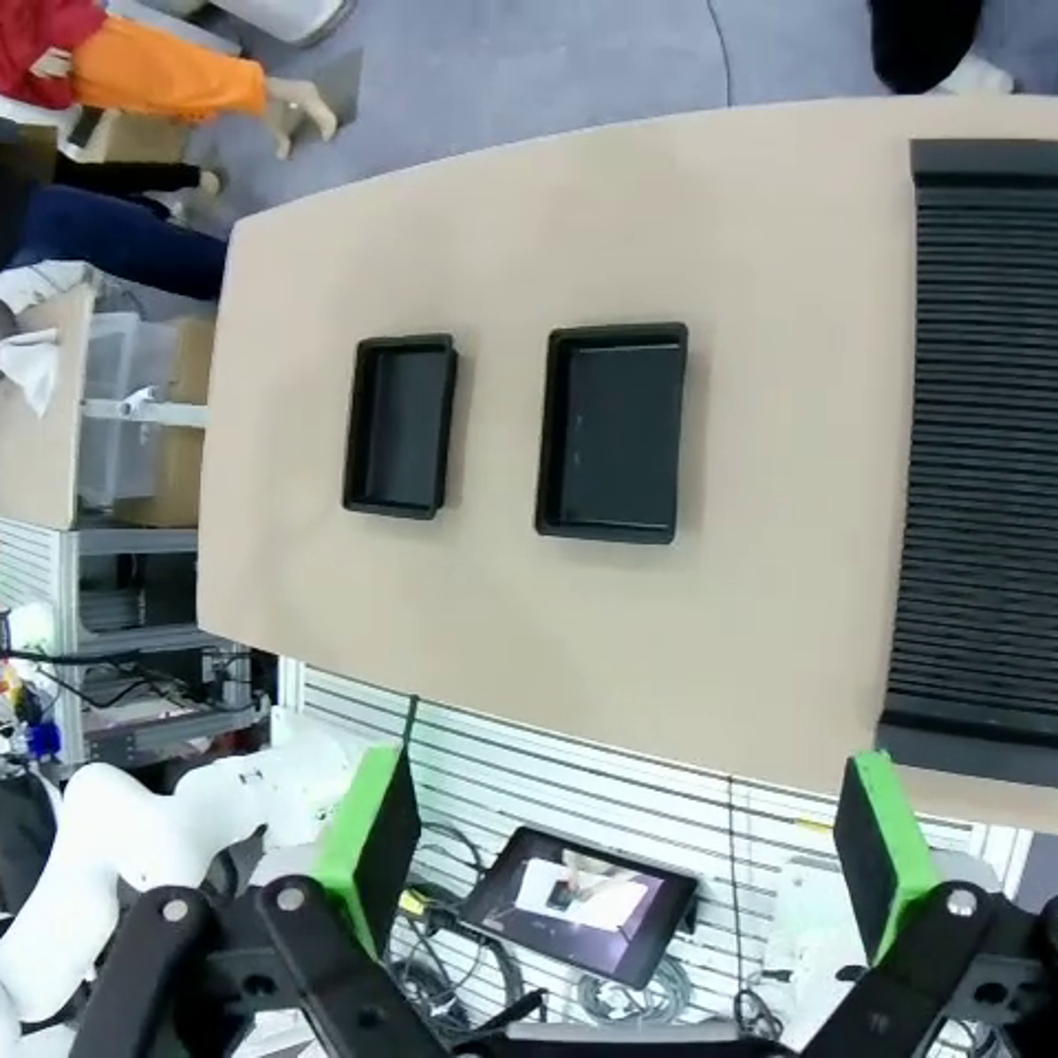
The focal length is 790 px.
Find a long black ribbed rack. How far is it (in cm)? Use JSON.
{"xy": [1023, 452], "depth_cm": 52.8}
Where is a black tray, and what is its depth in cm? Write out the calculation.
Location: (607, 486)
Endpoints: (546, 426), (680, 435)
Size in the image = √((680 − 546)² + (435 − 426)²) = 134 px
Physical size ≈ 12.5 cm
Depth = focal length × physical size ÷ size in the image = 790 × 12.5 ÷ 134 = 73.7 cm
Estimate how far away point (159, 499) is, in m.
1.981
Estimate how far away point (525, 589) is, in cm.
76.3
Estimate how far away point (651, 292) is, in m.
0.690
